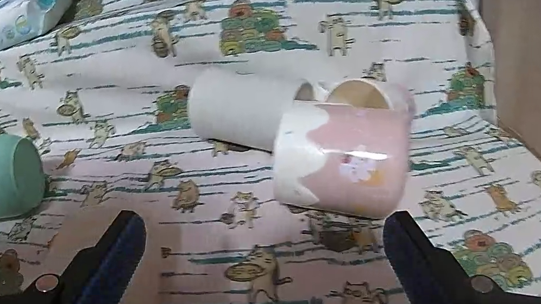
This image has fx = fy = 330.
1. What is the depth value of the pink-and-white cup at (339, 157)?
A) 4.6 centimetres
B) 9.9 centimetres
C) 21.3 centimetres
C
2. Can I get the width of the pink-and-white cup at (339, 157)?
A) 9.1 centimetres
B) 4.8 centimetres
A
